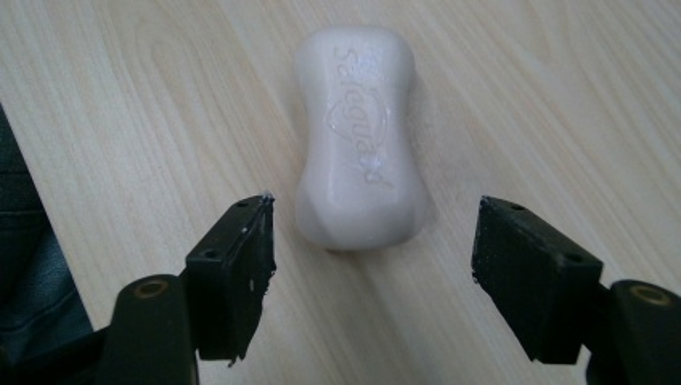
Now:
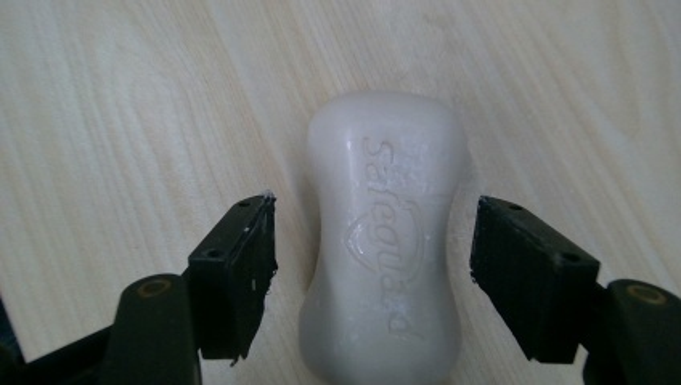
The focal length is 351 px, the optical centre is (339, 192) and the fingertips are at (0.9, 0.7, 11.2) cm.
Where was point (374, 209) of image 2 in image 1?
[347, 96]
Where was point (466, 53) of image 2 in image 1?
[411, 10]
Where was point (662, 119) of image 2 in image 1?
[567, 48]
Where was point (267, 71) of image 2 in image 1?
[258, 29]
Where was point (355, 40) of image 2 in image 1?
[325, 4]
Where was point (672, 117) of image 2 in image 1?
[574, 46]
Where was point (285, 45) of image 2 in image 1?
[271, 10]
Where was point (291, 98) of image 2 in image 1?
[278, 48]
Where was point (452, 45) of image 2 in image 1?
[399, 4]
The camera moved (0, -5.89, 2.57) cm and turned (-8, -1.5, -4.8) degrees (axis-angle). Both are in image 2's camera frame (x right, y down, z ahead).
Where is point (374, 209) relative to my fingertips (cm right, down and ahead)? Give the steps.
Same point in image 1: (347, 96)
Lens distortion: small
Without the rotation = (347, 96) rotated by (8, 1.5, 4.8) degrees = (367, 42)
Disparity in y = 42 - 209 = -167 px
Pixels from centre = 42 - 192 = -150 px
Depth = (focal length * move down - pixels from centre * move ahead) / disparity = (351 * (-5.89) - (-150) * 2.57) / (-167) = (-2067.39 - (-385.5)) / (-167) = -1681.89 / (-167) = 10.1 cm
Right of the camera = (x - centre x) * depth / focal length = (374 - 339) * 10.1 / 351 = 1.0 cm
Down from the camera = (y - centre y) * depth / focal length = (209 - 192) * 10.1 / 351 = 0.5 cm
Offset = (right, down, depth) - fingertips = (1.0, 0.5, 10.1) - (0.9, 0.7, 11.2) = (0.1, -0.2, -1.1) cm
Between the fingers? yes
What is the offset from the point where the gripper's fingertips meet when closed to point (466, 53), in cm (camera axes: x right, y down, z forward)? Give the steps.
Same point in image 1: (411, 10)
Lens distortion: small
Without the rotation = (411, 10) rotated by (8, 1.5, 4.8) degrees = (446, -51)
Disparity in y = -51 - 53 = -104 px
Pixels from centre = -51 - 192 = -243 px
Depth = (focal length * move down - pixels from centre * move ahead) / disparity = (351 * (-5.89) - (-243) * 2.57) / (-104) = (-2067.39 - (-624.51)) / (-104) = -1442.88 / (-104) = 13.9 cm
Right of the camera = (x - centre x) * depth / focal length = (466 - 339) * 13.9 / 351 = 5.0 cm
Down from the camera = (y - centre y) * depth / focal length = (53 - 192) * 13.9 / 351 = -5.5 cm
Offset = (right, down, depth) - fingertips = (5.0, -5.5, 13.9) - (0.9, 0.7, 11.2) = (4.1, -6.2, 2.7) cm
Between the fingers? no
